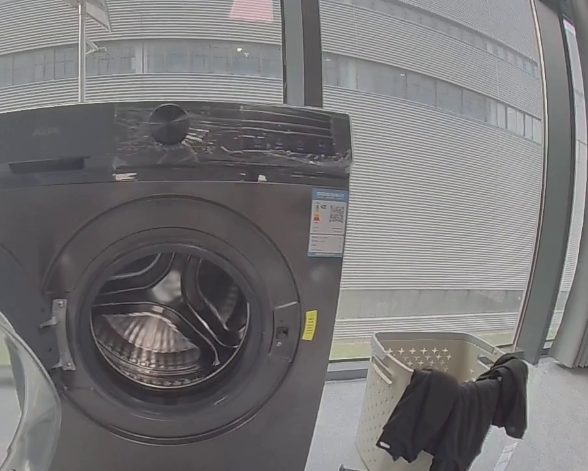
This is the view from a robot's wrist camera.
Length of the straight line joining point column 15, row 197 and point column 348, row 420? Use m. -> around 1.137 meters
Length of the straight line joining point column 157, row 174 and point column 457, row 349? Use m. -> around 0.995 meters
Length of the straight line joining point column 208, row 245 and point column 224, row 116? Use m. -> around 0.196 meters
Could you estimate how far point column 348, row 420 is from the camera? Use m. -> around 1.066 meters
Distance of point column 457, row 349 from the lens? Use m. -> around 1.021 meters
